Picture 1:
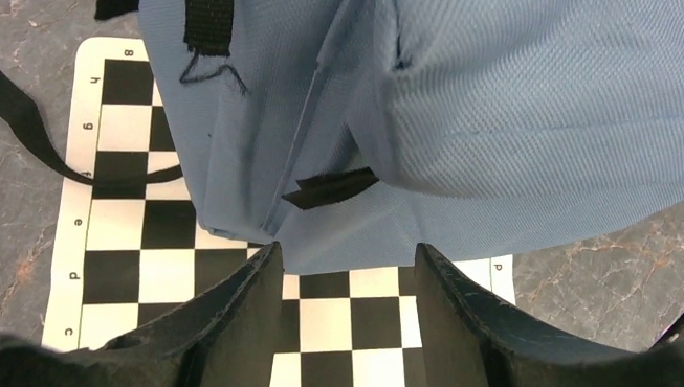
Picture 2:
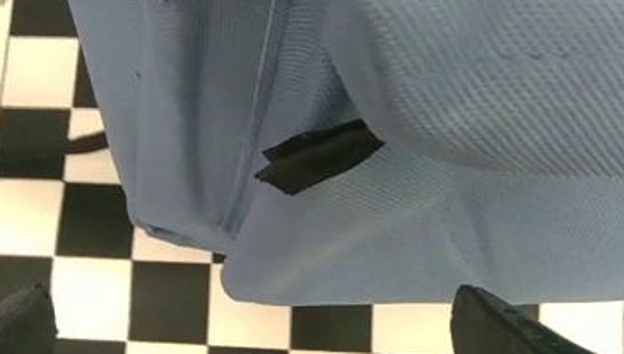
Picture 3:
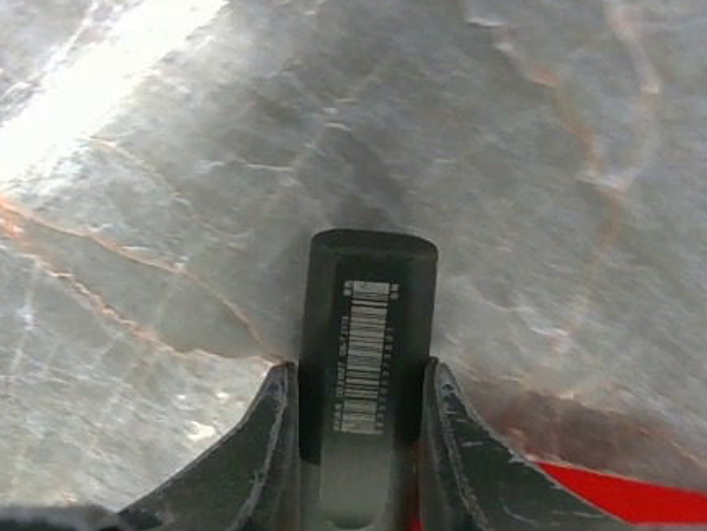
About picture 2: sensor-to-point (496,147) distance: 4.2 inches
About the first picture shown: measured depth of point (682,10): 4.0 inches
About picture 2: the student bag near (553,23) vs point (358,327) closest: the student bag near (553,23)
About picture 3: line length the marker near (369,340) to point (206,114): 2.1 inches
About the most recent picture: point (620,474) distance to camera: 7.0 inches
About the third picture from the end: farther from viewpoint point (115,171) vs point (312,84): point (115,171)
